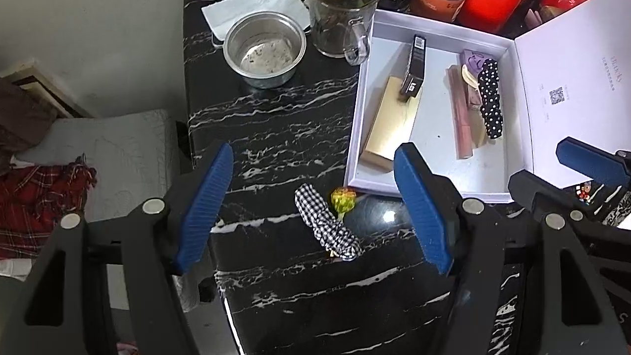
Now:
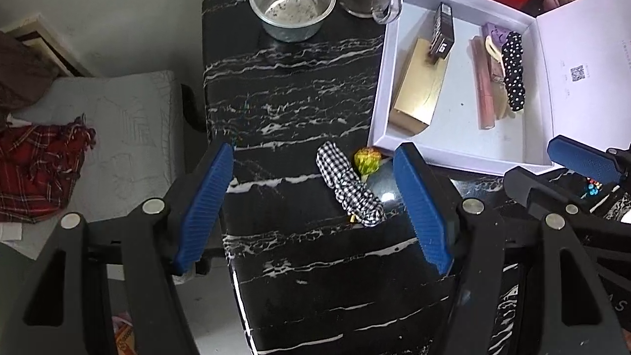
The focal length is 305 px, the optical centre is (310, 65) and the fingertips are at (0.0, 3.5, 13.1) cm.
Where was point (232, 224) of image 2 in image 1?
[221, 261]
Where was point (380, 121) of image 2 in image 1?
[353, 163]
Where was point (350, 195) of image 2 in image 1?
[326, 233]
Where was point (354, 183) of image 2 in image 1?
[330, 222]
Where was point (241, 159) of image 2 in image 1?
[226, 202]
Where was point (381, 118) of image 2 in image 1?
[353, 160]
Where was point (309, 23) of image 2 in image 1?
[281, 71]
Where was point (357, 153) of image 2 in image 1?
[333, 193]
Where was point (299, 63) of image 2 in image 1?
[276, 108]
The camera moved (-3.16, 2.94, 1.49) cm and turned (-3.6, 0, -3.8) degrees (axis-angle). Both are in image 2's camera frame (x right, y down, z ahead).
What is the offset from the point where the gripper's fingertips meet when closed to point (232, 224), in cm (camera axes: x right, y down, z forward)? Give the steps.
In image 1: (221, 261)
Lens distortion: too large to triangulate
Estimated depth: about 26.8 cm
Right of the camera: about -7.8 cm
Down from the camera: about 15.9 cm
From the fingertips = (right, down, depth) - fingertips = (-7.8, 15.9, 26.8) - (0.0, 3.5, 13.1) = (-7.8, 12.4, 13.7) cm
Would closing now pinch that exact spot? no
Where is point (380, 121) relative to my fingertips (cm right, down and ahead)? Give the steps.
In image 1: (353, 163)
Lens distortion: small
Without the rotation = (353, 163) rotated by (3.6, 0, 3.8) degrees = (346, 145)
Shift in x = 346 - 380 = -34 px
Pixels from centre = 346 - 310 = 36 px
Depth = (focal length * move right - pixels from centre * move ahead) / shift = (305 * (-3.16) - 36 * 1.49) / (-34) = (-963.8 - 53.64) / (-34) = -1017.44 / (-34) = 29.9 cm
Right of the camera: about 7.1 cm
Down from the camera: about 5.7 cm
From the fingertips = (right, down, depth) - fingertips = (7.1, 5.7, 29.9) - (0.0, 3.5, 13.1) = (7.1, 2.2, 16.8) cm
Would closing now pinch that exact spot? no
